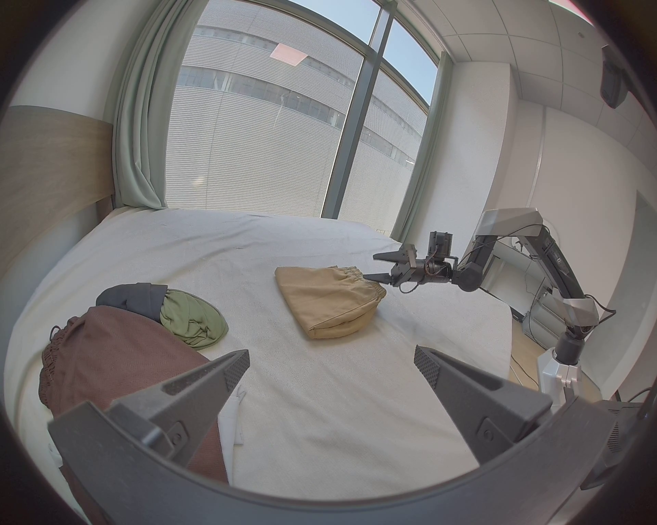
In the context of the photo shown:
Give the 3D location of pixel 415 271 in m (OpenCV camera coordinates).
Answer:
(0.207, 0.022, 0.394)

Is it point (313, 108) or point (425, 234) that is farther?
point (425, 234)

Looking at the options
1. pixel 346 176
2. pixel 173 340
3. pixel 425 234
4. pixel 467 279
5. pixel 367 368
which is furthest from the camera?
pixel 425 234

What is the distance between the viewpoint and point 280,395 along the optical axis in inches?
8.85

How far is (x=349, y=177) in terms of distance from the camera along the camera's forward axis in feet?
4.844

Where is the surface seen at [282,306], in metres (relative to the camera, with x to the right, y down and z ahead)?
(-0.107, 0.103, 0.400)

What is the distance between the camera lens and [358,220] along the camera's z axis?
5.845 ft

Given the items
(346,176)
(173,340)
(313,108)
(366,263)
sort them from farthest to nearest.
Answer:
1. (346,176)
2. (313,108)
3. (366,263)
4. (173,340)

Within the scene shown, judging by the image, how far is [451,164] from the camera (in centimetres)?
156.3

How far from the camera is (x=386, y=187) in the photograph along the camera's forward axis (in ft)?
5.781

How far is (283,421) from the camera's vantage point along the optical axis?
0.623ft

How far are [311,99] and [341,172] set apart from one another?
640mm

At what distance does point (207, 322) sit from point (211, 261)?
0.263 meters

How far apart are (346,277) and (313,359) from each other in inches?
10.14

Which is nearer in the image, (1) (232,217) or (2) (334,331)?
(2) (334,331)

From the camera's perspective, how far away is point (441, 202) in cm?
173.1

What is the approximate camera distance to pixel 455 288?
78.1 centimetres

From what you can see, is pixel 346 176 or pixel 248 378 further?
pixel 346 176

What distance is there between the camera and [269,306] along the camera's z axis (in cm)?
38.6

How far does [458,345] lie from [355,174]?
150.6 centimetres

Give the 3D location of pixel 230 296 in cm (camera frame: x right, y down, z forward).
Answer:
(-22.9, 7.9, 37.7)

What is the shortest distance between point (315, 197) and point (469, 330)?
1414 millimetres

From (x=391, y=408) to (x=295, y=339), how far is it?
0.216 metres
